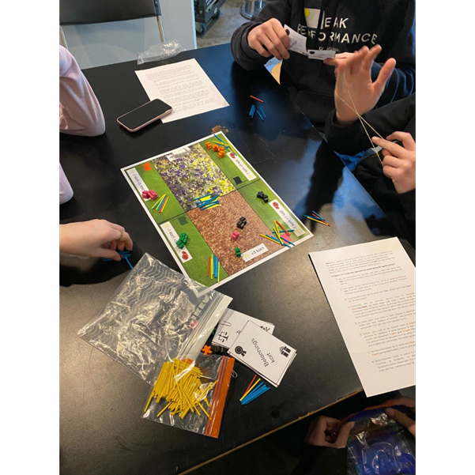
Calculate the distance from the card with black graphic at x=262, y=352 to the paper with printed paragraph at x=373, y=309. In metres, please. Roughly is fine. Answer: Looks like 0.21 m.
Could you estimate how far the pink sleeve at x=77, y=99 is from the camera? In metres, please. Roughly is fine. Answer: That's 0.81 m.
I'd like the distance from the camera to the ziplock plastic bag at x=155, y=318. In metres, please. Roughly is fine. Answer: 0.67 m or so.
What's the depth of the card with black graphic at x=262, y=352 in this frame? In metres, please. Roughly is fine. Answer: It's roughly 0.65 m from the lens.
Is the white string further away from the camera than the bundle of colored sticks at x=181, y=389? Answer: yes
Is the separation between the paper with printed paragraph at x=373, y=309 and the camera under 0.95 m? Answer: yes
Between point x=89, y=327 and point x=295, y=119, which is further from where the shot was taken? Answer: Probably point x=295, y=119.
